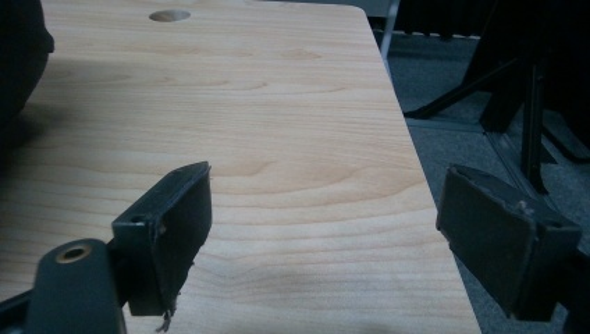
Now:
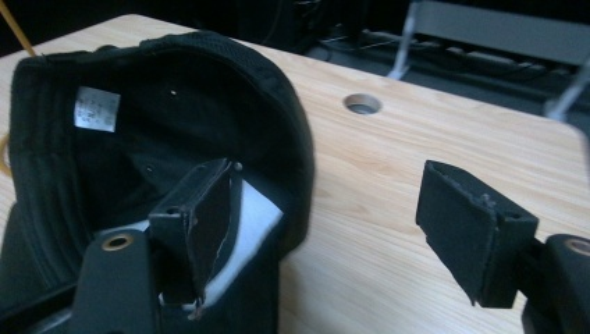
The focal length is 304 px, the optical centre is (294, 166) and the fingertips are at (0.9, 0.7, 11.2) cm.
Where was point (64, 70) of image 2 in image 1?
out of view
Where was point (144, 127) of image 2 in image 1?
out of view
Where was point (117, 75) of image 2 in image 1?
out of view
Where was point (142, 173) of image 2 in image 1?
out of view
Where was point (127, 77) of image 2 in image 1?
out of view
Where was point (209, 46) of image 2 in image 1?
out of view
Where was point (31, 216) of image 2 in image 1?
out of view
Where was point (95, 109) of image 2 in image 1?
out of view
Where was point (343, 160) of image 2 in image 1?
[146, 52]
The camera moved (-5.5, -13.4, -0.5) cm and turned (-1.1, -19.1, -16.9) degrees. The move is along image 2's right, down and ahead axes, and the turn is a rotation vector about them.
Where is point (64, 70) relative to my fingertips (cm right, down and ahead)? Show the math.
In image 1: out of view, so can't triangulate
Estimated depth ≈ 20.1 cm
Right of the camera ≈ -15.4 cm
Down from the camera ≈ -6.5 cm
Offset = (right, down, depth) - fingertips = (-15.4, -6.5, 20.1) - (0.9, 0.7, 11.2) = (-16.3, -7.2, 8.9) cm
Is that point where the fingertips would close? no
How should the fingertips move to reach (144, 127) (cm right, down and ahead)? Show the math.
In image 1: out of view, so can't triangulate
Estimated depth ≈ 24.3 cm
Right of the camera = (x - centre x) · depth / focal length = (144 - 294) · 24.3 / 304 = -12.0 cm
Down from the camera = (y - centre y) · depth / focal length = (127 - 166) · 24.3 / 304 = -3.1 cm
Offset = (right, down, depth) - fingertips = (-12.0, -3.1, 24.3) - (0.9, 0.7, 11.2) = (-12.9, -3.8, 13.1) cm
Is that point where the fingertips would close? no
